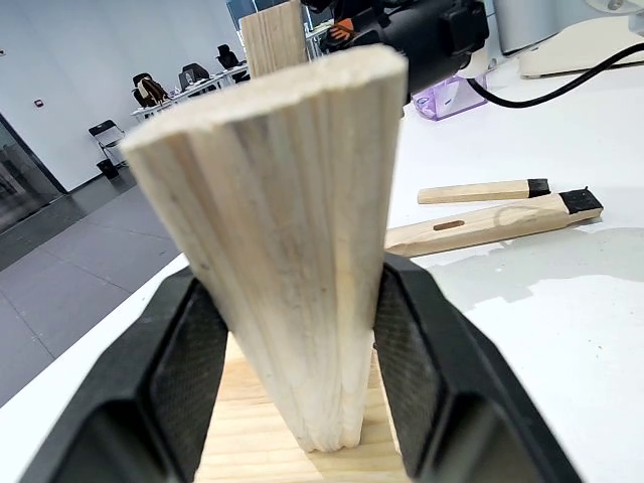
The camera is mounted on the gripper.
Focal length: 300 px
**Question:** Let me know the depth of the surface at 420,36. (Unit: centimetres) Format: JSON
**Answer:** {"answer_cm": 18.1}

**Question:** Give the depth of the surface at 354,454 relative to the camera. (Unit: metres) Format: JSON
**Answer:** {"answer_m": 0.176}

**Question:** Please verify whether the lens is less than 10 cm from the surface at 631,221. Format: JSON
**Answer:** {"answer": false}

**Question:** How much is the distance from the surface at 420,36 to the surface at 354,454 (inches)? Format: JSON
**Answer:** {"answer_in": 9.8}

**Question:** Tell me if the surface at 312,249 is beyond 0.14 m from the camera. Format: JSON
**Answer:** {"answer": false}

